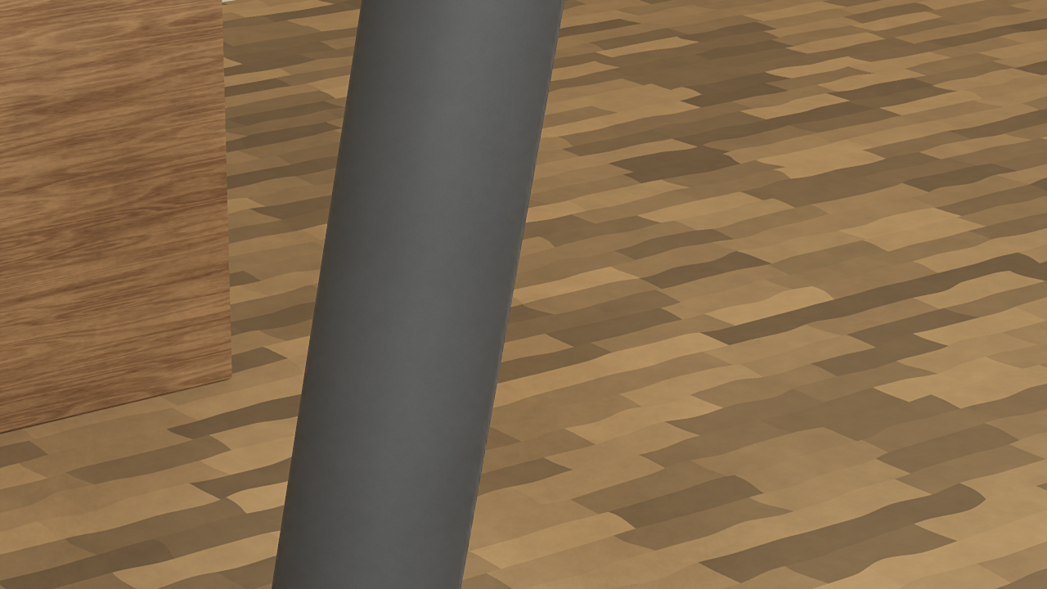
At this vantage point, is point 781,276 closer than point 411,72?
No

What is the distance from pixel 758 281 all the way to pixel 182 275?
91.3 cm

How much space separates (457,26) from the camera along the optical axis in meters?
0.989

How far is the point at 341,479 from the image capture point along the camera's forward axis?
3.435 ft

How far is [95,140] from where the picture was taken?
370.7 cm

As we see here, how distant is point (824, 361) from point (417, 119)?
3.044 meters

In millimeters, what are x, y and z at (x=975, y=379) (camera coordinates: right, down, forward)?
(594, 111, 3951)

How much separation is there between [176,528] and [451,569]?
7.968 ft

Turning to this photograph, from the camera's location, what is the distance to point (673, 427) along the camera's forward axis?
3.779 metres

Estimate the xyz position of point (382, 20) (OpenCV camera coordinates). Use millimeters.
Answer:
(-47, -91, 1001)

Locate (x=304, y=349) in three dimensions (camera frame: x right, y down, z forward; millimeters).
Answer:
(-294, 74, 4041)

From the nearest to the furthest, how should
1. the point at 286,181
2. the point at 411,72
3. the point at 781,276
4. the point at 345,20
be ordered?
the point at 411,72 → the point at 781,276 → the point at 286,181 → the point at 345,20

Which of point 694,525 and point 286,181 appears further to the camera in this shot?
point 286,181

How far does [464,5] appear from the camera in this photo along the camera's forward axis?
0.986 meters

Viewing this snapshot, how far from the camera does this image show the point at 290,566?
1.071 m

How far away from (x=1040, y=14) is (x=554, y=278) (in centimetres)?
191.1

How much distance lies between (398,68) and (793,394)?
2.926 meters

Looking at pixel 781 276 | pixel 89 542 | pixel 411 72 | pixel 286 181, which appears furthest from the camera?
pixel 286 181

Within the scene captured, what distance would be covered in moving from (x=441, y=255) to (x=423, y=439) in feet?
0.223

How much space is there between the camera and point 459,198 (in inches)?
39.72

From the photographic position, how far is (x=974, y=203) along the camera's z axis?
4.696 m

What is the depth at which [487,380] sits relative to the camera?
104.9 centimetres

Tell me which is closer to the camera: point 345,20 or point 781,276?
point 781,276
